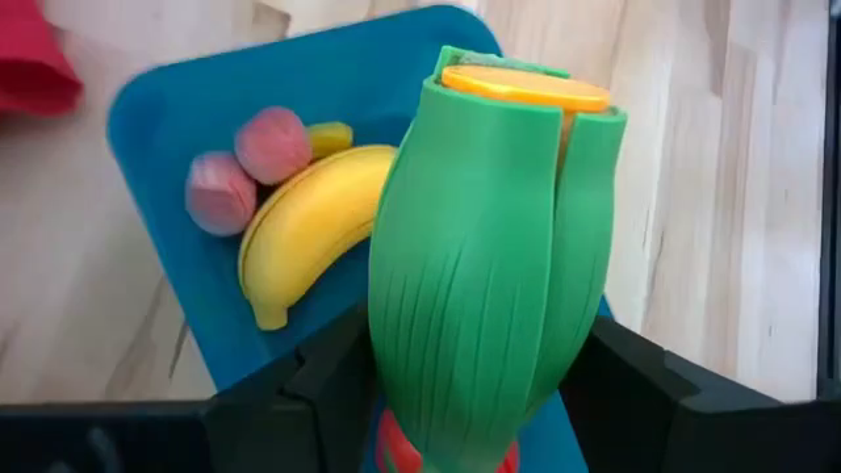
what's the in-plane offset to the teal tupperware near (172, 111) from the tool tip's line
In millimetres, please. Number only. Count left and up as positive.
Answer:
(+106, +44)
